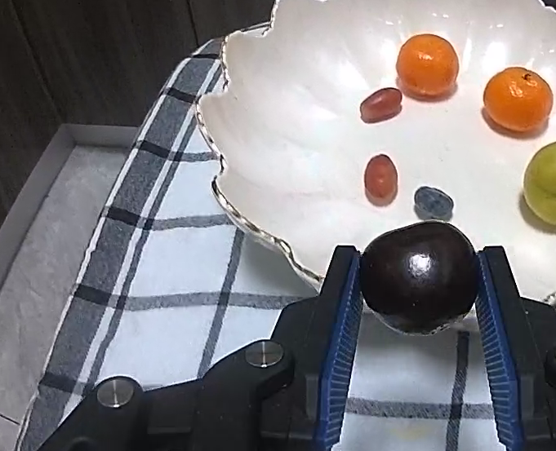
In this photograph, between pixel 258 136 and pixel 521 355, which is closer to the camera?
pixel 521 355

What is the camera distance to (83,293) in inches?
10.88

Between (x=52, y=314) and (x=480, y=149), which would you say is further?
(x=52, y=314)

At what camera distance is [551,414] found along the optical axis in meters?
0.064

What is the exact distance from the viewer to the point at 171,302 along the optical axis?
0.890ft

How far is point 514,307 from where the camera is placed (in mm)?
87

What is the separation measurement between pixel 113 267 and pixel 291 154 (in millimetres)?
129

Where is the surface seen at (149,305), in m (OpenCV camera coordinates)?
(-0.073, 0.045, 0.271)

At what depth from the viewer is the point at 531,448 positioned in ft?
0.206

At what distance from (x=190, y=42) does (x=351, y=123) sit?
0.548 meters

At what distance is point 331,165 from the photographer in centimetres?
30.7

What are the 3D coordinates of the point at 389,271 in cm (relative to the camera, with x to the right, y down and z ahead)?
(2.4, 1.1, 11.0)

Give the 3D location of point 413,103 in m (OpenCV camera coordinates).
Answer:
(0.092, -0.083, 0.328)

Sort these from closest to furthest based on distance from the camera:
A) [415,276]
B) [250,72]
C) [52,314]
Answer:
[415,276] → [250,72] → [52,314]

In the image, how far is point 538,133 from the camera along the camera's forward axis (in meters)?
0.296

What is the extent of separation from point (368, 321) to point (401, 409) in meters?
0.049

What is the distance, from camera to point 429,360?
0.232 meters

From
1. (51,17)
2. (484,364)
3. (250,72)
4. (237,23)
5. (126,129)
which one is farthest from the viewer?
(126,129)

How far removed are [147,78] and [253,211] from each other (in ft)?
2.368

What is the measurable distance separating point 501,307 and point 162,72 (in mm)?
852

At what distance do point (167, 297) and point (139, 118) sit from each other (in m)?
0.767

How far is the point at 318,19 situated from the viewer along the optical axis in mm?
333

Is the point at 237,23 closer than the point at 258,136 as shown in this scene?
No
